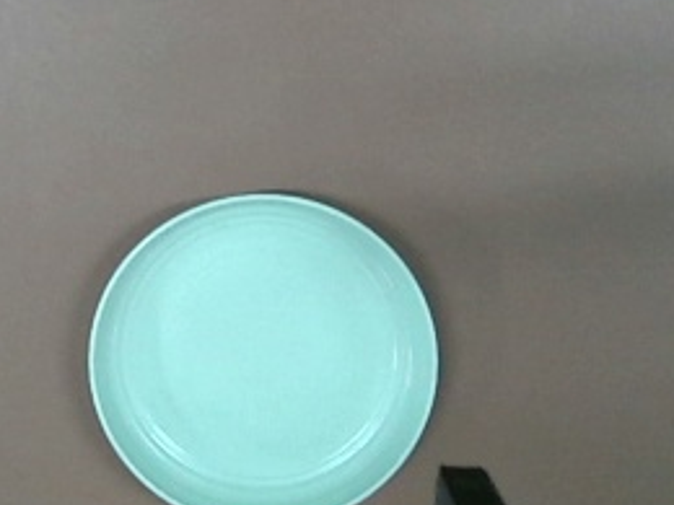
What's the camera depth reading for pixel (395, 224)? Report lengths in mm. No need to be exact. Write numbers in words.
Answer:
six hundred four millimetres
Checking: how far is the green plate seen at (263, 361) from my camera right now? Report lengths in mm. No need to be exact. Write numbers in words.
Answer:
six hundred seven millimetres
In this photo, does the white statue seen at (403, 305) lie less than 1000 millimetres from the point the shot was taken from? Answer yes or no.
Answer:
no white statue in this image
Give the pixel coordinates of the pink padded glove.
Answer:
no pink padded glove in this image
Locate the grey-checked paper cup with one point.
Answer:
no grey-checked paper cup in this image
